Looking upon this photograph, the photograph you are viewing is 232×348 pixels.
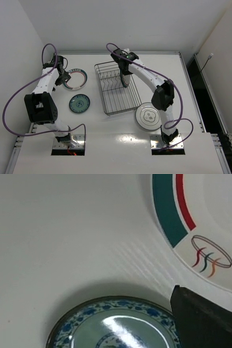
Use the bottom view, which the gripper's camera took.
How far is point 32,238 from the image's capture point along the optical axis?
0.279 m

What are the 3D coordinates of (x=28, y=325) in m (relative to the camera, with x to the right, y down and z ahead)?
(-0.090, 0.066, 0.313)

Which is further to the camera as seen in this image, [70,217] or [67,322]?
[67,322]

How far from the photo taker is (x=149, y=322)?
299mm

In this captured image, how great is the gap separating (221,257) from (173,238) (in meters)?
0.047

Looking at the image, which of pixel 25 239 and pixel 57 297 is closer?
pixel 25 239

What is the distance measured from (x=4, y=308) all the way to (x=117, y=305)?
11.6 centimetres

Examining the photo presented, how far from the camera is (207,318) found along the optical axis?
4.13 inches

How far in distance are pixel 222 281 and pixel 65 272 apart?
13.8cm

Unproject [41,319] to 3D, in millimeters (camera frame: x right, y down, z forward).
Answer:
(-75, 60, 310)

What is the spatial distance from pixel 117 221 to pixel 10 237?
3.93 inches

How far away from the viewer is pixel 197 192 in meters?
0.253

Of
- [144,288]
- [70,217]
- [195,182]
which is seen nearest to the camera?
[195,182]

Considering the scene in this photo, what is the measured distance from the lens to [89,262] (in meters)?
0.284

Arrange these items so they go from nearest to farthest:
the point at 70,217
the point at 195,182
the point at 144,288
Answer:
the point at 195,182 → the point at 70,217 → the point at 144,288

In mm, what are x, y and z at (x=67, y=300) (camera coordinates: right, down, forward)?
(-47, 39, 300)

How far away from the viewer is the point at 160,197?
0.798ft

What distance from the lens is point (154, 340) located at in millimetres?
307

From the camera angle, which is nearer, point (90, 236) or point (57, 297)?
point (90, 236)

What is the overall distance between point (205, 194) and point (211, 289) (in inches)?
3.49

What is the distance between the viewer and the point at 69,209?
0.268 meters

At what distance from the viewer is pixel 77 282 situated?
11.51 inches

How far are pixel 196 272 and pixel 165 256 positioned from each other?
3.2cm
